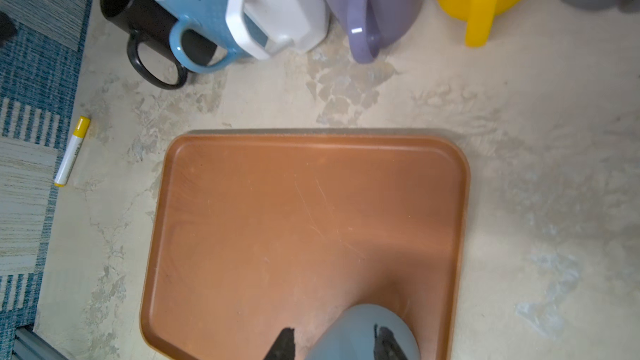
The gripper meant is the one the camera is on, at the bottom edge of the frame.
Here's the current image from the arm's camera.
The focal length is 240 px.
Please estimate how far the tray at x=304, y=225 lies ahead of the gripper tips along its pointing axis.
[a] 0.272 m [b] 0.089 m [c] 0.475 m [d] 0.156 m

d

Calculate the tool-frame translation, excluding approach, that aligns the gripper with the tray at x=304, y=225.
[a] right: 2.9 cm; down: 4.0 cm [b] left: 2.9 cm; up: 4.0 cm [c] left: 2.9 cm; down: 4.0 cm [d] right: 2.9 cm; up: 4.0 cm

c

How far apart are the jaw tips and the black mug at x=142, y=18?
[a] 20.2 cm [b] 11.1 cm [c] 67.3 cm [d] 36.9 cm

d

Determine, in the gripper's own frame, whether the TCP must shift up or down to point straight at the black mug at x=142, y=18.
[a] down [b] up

b

